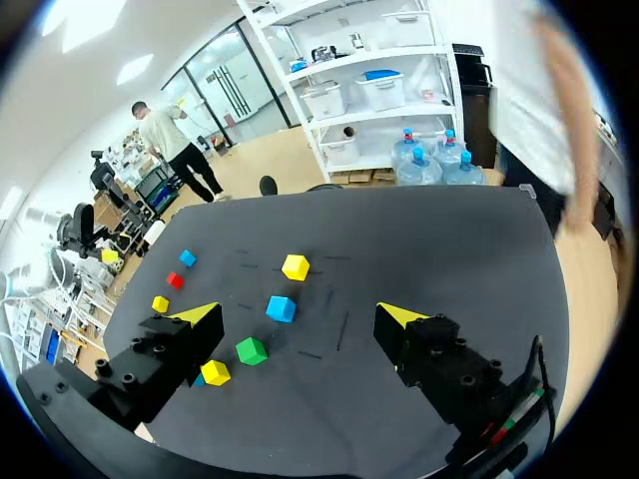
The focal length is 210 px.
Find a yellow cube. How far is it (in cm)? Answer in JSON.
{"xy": [296, 266], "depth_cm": 32.7}
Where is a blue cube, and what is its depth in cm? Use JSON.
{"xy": [281, 309], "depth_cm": 28.1}
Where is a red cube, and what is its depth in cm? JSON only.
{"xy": [174, 279], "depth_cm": 43.8}
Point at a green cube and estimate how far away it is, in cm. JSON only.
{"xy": [252, 353], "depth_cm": 24.8}
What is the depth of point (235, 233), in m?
0.511
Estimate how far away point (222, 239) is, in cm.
51.7
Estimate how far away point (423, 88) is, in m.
1.173
